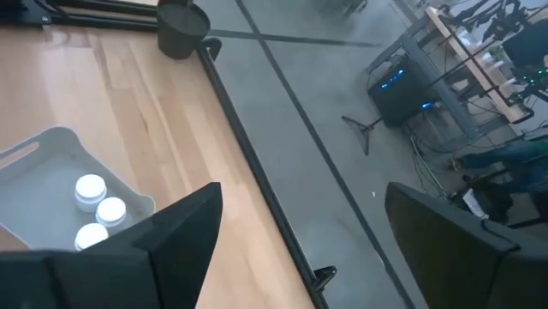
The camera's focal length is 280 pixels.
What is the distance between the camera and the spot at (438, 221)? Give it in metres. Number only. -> 0.08
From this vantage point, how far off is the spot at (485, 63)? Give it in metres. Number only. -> 2.57
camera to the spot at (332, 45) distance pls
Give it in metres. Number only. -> 3.07
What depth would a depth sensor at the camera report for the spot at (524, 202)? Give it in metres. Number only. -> 2.93
